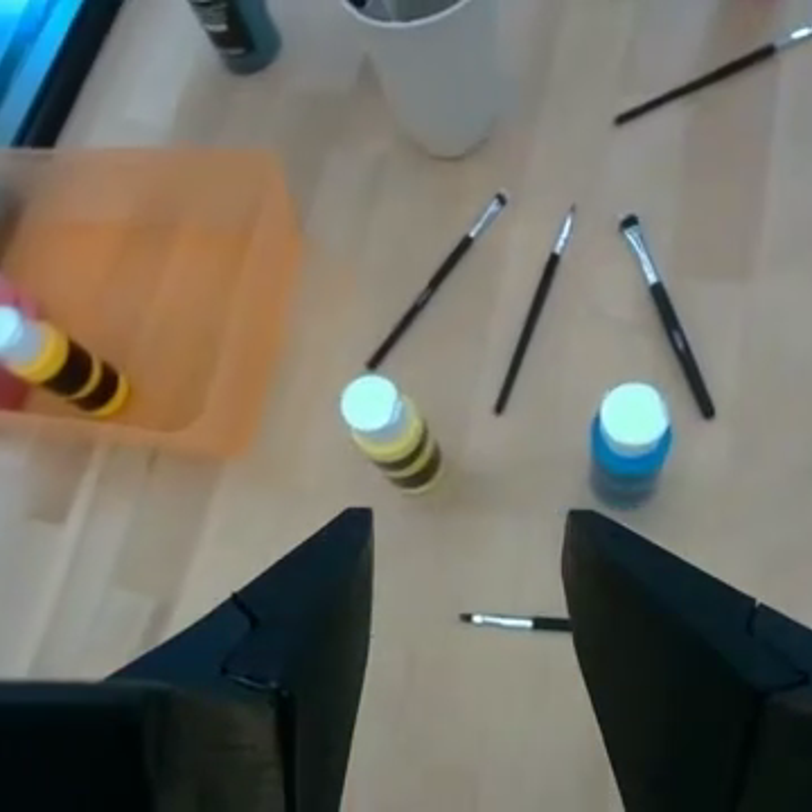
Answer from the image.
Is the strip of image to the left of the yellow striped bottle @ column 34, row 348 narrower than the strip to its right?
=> Yes
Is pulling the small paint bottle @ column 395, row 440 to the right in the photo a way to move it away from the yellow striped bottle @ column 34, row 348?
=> Yes
